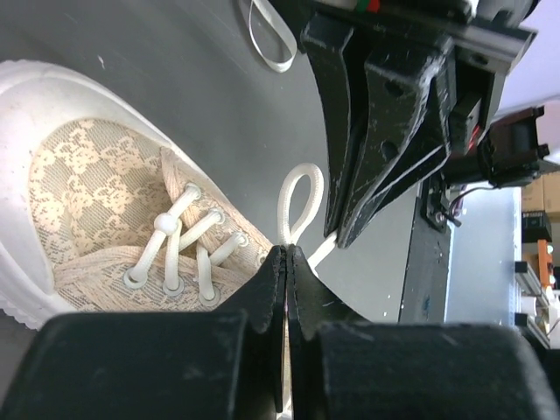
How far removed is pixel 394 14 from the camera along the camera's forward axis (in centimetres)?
11.6

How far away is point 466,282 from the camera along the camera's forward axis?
566 mm

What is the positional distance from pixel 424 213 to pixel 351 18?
0.387m

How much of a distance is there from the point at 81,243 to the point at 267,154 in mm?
155

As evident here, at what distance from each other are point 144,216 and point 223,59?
0.142m

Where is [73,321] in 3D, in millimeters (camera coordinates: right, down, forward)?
(-21, 11, 34)

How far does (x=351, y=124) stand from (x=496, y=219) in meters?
0.743

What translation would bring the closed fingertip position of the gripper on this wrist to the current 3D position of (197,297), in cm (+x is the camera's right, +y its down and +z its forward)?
(-3.9, 1.8, -0.2)

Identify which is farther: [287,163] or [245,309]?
[287,163]

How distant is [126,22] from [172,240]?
0.140 metres

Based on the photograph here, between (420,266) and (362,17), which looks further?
(420,266)

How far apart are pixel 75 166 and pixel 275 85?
0.183 metres

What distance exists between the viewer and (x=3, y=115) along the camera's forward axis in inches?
4.58

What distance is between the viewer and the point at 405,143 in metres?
0.135

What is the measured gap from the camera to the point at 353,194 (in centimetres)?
17.1

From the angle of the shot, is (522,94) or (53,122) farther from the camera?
(522,94)

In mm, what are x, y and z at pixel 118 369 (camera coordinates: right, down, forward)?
(-15, 15, 31)

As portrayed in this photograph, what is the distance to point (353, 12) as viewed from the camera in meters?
0.122

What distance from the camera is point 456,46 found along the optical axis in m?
0.106

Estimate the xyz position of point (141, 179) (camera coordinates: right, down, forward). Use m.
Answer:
(-0.067, -0.014, 0.160)

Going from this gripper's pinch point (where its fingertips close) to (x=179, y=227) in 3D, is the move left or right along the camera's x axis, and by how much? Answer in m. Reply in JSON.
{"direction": "left", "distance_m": 0.047}

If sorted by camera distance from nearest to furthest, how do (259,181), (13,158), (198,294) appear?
(13,158) → (198,294) → (259,181)

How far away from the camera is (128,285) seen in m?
0.137

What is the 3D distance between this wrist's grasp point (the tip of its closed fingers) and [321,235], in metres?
0.162

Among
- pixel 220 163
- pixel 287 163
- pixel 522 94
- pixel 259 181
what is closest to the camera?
pixel 220 163

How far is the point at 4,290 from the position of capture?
12.6 centimetres

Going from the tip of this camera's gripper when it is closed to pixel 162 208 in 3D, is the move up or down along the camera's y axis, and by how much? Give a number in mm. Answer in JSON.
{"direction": "up", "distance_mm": 20}
